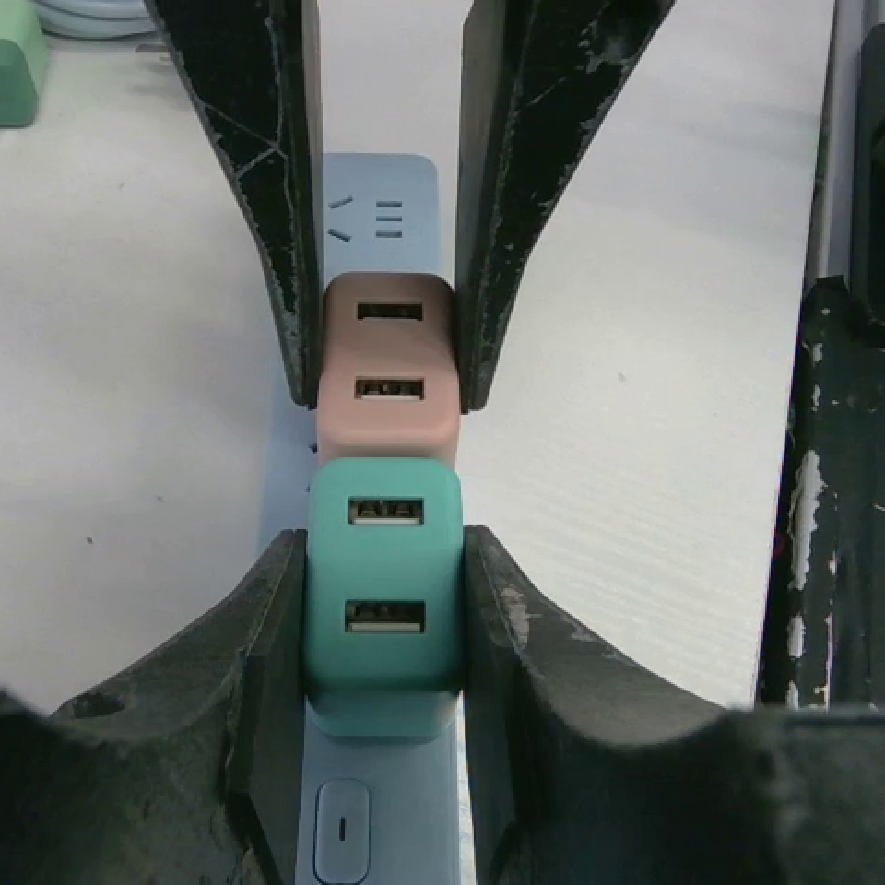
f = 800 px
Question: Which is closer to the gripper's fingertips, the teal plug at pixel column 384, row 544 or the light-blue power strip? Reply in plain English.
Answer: That would be the teal plug.

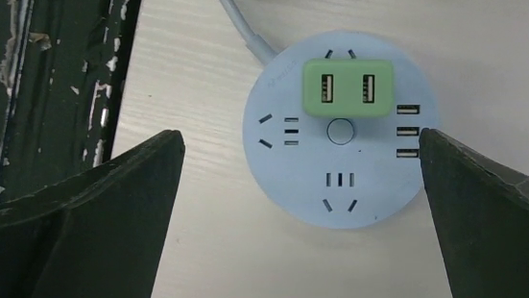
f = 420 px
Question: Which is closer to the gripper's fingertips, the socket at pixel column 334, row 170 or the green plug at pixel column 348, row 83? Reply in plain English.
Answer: That would be the green plug.

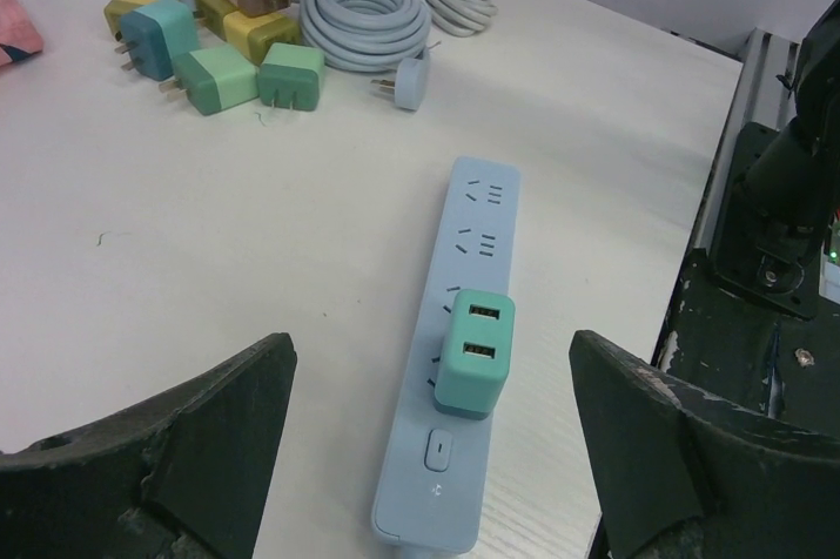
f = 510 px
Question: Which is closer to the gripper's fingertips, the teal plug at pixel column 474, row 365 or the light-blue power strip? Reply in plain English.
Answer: That would be the teal plug.

